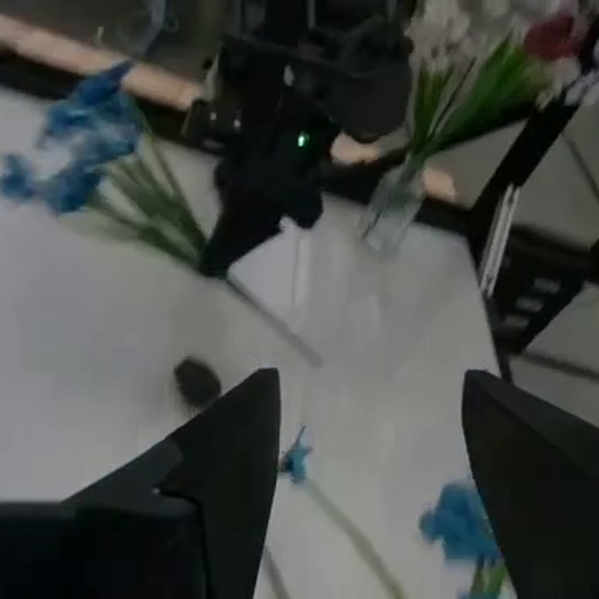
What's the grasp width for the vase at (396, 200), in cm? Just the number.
6.0
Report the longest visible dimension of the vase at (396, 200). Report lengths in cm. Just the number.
13.1
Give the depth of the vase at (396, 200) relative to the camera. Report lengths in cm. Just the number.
68.1
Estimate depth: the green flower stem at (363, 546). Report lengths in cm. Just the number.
44.0
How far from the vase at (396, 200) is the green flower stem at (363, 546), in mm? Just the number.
412
